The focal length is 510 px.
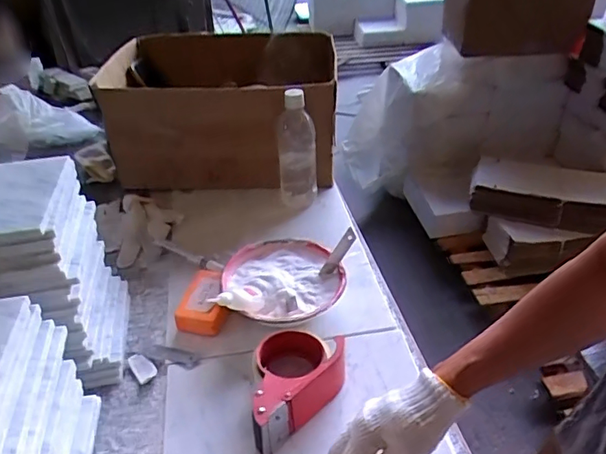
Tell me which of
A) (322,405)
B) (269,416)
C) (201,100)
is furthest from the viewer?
(201,100)

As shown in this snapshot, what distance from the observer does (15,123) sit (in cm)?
122.3

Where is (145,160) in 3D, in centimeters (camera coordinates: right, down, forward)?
(-29.1, -12.4, 95.0)

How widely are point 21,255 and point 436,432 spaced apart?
1.462ft

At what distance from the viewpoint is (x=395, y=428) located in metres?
0.465

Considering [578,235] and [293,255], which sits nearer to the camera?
[293,255]

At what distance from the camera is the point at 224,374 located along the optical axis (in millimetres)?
640

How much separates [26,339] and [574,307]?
0.492m

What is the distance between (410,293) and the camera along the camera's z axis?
174.5 centimetres

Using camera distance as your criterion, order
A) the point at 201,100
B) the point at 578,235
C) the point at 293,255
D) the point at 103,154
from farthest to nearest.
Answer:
1. the point at 578,235
2. the point at 103,154
3. the point at 201,100
4. the point at 293,255

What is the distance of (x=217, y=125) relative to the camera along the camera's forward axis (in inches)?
35.59

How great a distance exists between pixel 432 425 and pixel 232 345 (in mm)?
295

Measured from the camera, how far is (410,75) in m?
1.886

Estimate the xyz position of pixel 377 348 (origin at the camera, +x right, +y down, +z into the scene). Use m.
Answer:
(0.097, 0.160, 0.669)

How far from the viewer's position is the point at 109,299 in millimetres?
697

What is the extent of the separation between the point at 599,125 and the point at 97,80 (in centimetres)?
161.9

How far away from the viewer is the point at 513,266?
1715 millimetres

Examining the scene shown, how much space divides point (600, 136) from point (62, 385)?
183.1 centimetres

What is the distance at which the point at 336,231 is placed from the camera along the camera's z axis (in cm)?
92.5

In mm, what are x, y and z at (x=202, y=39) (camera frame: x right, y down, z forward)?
(-260, -486, 1321)

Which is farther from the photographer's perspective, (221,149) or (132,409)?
(221,149)

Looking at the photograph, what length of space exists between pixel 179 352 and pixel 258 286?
13.4 centimetres

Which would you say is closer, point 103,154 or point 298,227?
point 298,227
